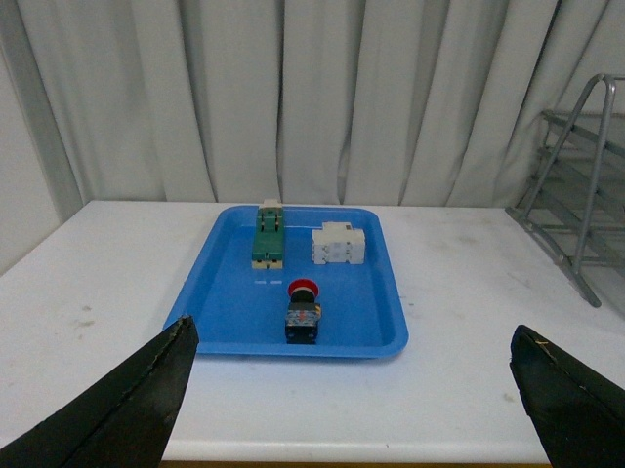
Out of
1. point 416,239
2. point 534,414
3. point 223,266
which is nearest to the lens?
point 534,414

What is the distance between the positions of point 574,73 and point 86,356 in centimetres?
78.0

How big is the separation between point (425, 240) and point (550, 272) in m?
0.188

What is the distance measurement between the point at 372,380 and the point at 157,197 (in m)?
0.532

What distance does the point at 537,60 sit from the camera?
1.972ft

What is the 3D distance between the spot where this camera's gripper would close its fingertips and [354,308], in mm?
404

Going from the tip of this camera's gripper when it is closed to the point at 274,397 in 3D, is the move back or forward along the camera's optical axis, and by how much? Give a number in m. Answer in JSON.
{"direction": "forward", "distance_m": 0.282}

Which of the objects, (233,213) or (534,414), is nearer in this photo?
(534,414)

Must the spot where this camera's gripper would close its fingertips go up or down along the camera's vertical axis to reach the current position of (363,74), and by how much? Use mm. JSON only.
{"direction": "up", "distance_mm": 275}

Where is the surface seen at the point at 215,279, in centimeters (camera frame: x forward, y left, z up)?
(54.2, 13.5, -5.5)

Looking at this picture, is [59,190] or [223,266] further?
[59,190]

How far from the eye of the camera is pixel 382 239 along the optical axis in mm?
595

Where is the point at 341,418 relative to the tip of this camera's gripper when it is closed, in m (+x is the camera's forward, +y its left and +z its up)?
(0.264, -0.019, -0.148)

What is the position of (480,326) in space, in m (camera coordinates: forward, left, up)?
(0.477, -0.207, -0.106)

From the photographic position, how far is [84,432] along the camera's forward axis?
6.2 centimetres

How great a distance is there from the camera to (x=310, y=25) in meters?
0.564

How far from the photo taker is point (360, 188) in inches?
28.18

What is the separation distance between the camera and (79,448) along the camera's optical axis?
0.059 meters

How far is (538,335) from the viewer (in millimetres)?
93

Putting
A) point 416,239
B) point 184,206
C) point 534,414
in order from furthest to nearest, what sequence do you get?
point 184,206
point 416,239
point 534,414

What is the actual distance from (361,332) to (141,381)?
406 mm

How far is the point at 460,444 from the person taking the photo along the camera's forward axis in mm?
347

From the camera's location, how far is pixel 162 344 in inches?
3.33

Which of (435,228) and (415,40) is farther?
(435,228)

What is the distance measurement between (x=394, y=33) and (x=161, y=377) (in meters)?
0.607

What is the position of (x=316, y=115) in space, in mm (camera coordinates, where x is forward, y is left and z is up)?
(641, -8, 204)

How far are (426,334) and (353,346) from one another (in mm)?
107
